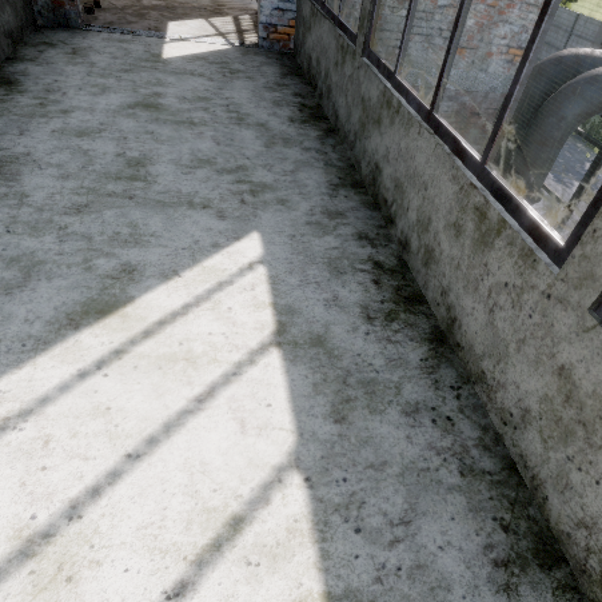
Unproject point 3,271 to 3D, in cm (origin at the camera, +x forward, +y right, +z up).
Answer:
(254, -167, 15)

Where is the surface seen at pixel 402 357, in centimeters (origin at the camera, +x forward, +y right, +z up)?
(233, 57, -32)

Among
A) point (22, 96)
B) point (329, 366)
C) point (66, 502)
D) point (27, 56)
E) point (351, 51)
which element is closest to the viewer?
point (66, 502)

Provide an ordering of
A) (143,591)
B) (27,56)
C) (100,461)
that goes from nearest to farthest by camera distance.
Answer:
(143,591)
(100,461)
(27,56)

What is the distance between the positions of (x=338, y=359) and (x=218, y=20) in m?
7.56

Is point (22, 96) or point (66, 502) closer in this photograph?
point (66, 502)

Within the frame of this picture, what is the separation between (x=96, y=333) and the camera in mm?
2263

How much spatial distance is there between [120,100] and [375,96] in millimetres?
2674

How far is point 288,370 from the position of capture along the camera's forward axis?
2190mm

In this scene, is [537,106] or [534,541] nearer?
[534,541]

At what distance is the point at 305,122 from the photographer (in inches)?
188

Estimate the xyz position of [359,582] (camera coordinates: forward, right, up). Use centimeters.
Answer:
(148, 22, -103)

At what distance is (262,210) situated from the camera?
3.33 m

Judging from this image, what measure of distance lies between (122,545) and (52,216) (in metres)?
2.27

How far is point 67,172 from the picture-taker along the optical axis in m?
3.43

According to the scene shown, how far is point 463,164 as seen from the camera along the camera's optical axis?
2336 mm

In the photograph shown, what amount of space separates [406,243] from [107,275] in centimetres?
194

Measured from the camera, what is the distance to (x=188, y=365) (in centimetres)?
216

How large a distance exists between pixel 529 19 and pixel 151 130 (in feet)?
21.3

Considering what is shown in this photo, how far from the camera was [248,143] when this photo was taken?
4.20m

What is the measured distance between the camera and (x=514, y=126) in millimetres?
6756

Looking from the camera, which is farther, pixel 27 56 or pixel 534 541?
pixel 27 56

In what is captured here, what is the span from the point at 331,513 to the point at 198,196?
2539 millimetres
